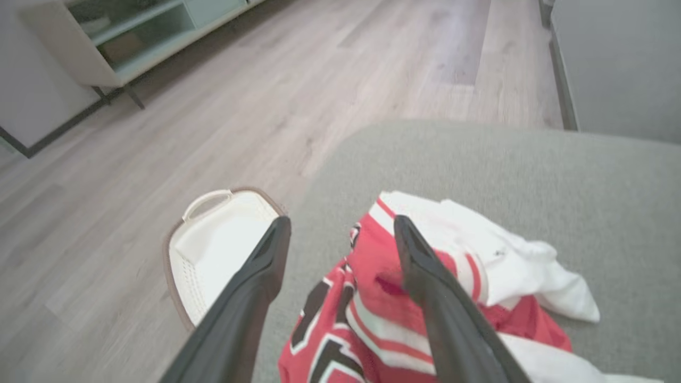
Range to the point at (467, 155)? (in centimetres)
26.7 cm

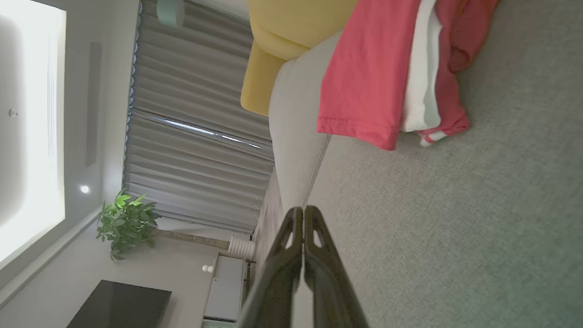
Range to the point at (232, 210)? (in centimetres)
414.1 cm

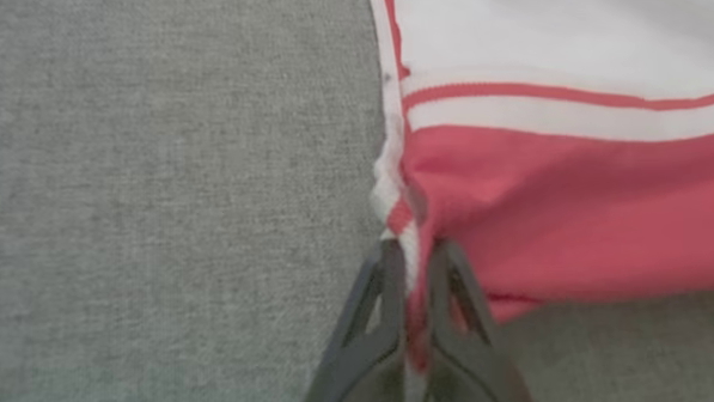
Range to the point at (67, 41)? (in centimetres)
15.0 cm

